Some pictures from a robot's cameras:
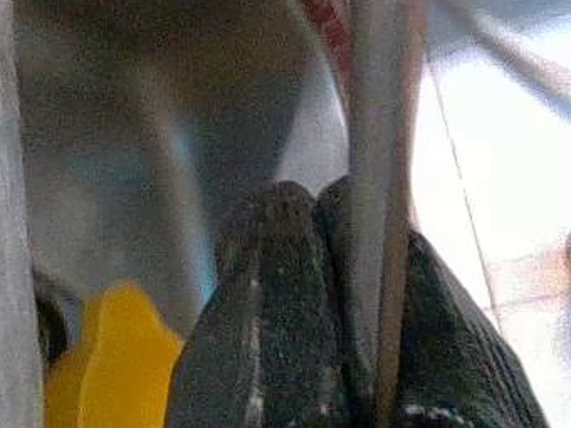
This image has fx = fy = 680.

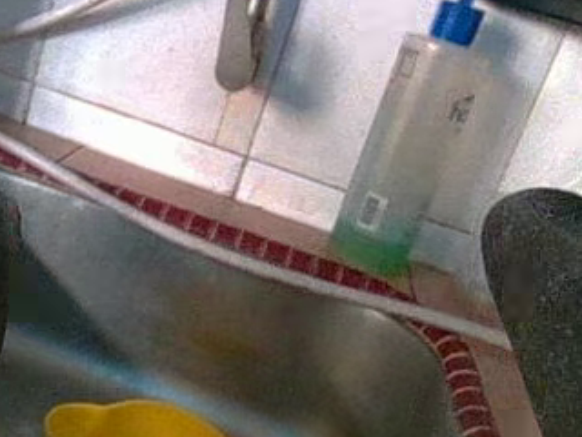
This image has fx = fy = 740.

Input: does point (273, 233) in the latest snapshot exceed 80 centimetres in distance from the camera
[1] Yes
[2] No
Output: 2
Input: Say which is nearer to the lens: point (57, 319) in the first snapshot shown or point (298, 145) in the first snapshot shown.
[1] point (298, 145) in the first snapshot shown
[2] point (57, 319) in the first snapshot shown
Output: 2
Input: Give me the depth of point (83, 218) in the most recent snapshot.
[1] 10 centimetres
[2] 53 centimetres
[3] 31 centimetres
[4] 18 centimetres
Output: 2
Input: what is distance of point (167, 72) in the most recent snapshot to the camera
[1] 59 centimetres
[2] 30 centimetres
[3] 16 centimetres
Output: 1
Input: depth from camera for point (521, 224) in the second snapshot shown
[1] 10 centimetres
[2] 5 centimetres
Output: 1
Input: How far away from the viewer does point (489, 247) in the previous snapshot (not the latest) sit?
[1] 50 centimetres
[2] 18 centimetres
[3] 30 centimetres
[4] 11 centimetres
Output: 1
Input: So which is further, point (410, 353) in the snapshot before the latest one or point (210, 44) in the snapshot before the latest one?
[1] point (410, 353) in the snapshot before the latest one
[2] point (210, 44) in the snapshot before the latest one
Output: 2
